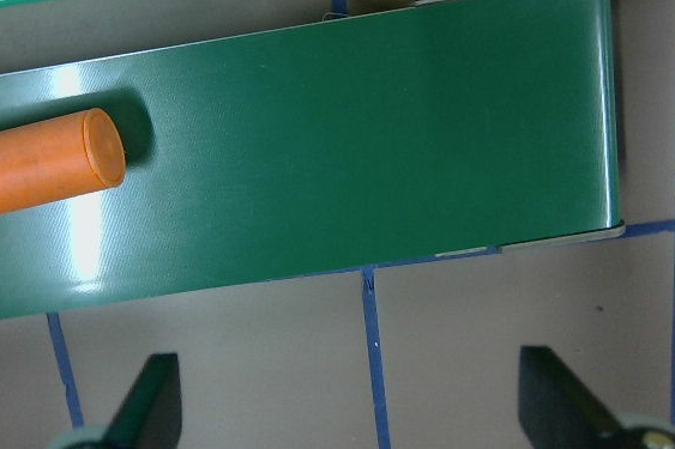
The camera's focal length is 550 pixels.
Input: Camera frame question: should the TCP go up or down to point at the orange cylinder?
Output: Up
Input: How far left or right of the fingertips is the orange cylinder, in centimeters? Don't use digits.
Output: Left by fourteen centimetres
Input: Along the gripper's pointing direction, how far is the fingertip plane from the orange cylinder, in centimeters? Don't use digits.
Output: Fifteen centimetres
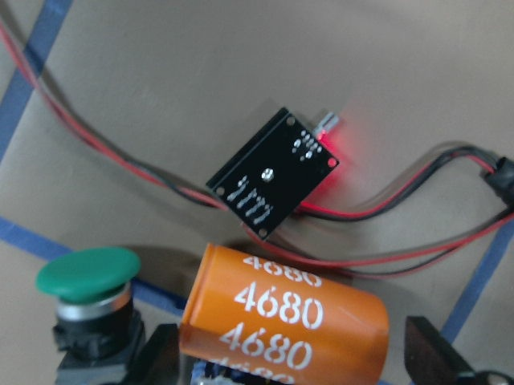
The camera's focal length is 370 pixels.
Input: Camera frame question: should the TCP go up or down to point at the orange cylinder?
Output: Up
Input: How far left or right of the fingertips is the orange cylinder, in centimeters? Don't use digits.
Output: Left by one centimetre
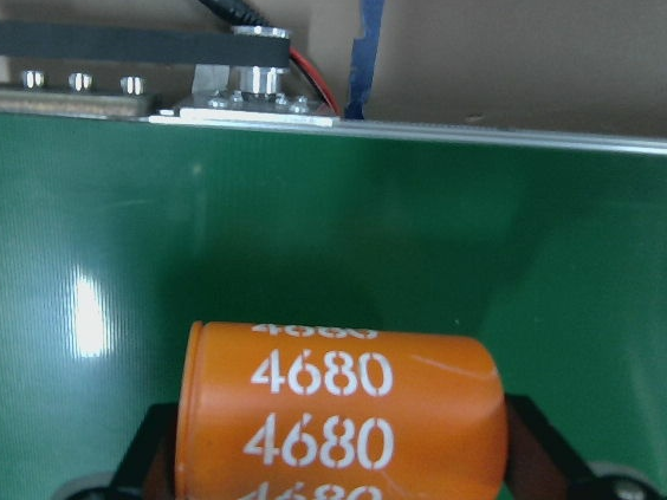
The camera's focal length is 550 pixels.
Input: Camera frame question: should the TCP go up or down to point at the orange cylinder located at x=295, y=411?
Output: Up
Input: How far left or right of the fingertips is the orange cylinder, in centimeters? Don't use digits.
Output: Left by one centimetre
